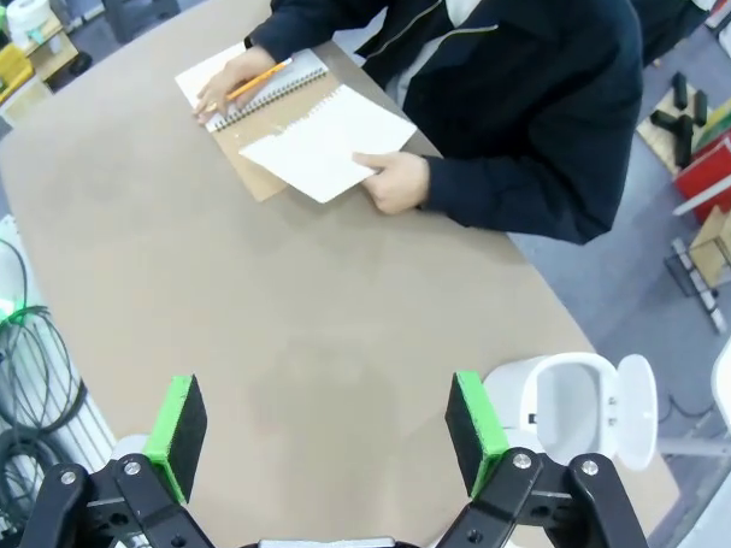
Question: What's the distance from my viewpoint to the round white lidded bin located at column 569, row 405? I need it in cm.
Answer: 51.2

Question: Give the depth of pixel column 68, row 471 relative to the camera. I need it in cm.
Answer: 7.6

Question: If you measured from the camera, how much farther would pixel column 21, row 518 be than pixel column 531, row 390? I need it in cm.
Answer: 9.9

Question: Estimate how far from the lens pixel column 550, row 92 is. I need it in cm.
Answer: 47.2

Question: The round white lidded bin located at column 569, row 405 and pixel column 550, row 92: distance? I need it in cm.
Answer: 39.8

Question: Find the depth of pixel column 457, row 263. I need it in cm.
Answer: 57.5

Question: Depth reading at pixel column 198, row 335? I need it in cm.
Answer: 52.3

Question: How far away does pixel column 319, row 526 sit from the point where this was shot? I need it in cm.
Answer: 47.6

